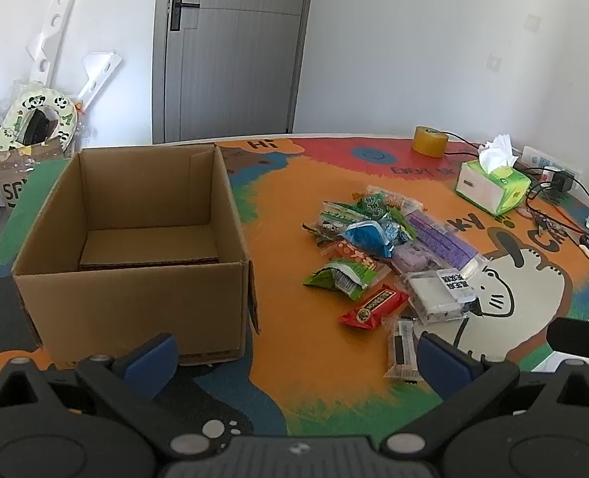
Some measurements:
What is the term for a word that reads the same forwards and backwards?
A palindrome
I'm trying to figure out if the blue packet at <368, 233> or the red bar at <374, 305> is closer to the camera. Which?
The red bar is nearer the lens.
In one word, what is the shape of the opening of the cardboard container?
Rectangular
Depth to the tape roll at <429, 141>, please. (Unit: metres) No need to be exact.
Around 0.76 m.
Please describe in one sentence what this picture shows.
A black gripper faces a table with a colourful painted-style surface, on which there are an open cardboard box, a pile of assorted packets, a tissue box and a roll of tape, with a grey door in the background.
